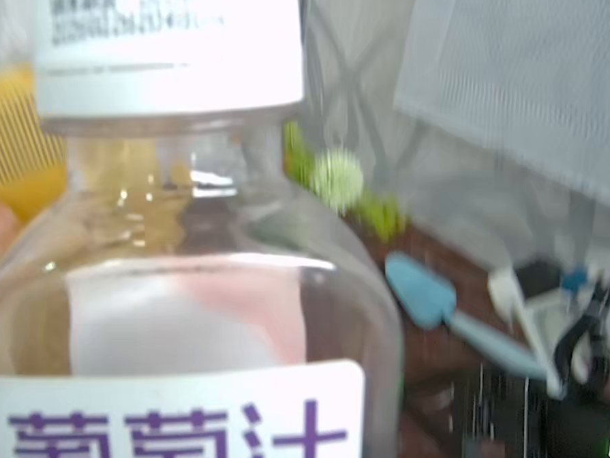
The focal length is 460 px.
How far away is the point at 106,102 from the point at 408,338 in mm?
593

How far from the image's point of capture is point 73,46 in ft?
0.172

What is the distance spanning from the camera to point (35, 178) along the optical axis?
43.2cm

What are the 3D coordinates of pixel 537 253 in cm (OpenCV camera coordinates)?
(30.1, 2.9, 72.1)

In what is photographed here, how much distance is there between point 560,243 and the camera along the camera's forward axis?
0.693 m

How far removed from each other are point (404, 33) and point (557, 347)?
46.4 cm

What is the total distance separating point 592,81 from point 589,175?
98mm

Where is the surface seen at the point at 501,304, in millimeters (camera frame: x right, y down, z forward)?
(146, 54, 412)

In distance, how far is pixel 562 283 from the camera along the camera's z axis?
1.318ft

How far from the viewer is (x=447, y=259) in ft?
2.333

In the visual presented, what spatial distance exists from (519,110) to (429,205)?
8.40 inches

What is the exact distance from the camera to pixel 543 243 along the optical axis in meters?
0.708

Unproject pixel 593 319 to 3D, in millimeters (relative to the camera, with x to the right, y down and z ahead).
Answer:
(180, 54, 357)

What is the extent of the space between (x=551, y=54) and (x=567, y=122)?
0.241 ft

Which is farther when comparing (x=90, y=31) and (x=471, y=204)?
(x=471, y=204)

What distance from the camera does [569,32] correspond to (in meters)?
0.551

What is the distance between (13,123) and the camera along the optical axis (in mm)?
389

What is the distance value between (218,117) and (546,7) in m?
0.595

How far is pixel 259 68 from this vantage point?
0.191 feet

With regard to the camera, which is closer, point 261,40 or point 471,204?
point 261,40
